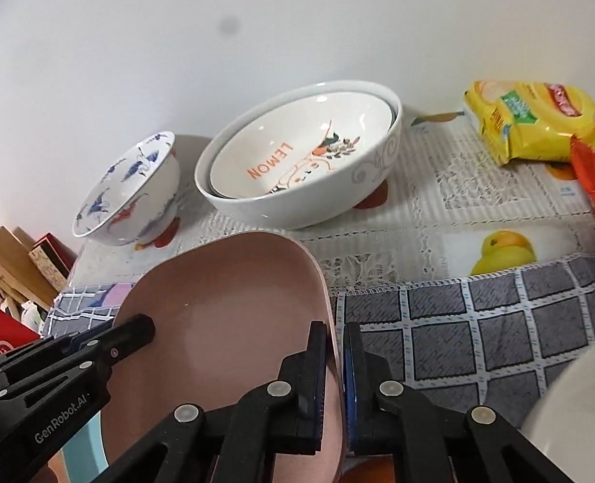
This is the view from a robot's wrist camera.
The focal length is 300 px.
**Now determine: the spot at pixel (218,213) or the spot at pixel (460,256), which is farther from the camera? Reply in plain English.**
Of the two, the spot at pixel (218,213) and the spot at pixel (460,256), the farther is the spot at pixel (218,213).

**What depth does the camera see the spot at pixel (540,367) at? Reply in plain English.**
As far as I can tell, the spot at pixel (540,367) is 11.8 cm from the camera.

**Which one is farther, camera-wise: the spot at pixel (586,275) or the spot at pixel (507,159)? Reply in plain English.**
Of the spot at pixel (586,275) and the spot at pixel (507,159), the more remote from the camera is the spot at pixel (507,159).

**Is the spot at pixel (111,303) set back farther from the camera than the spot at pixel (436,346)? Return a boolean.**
true

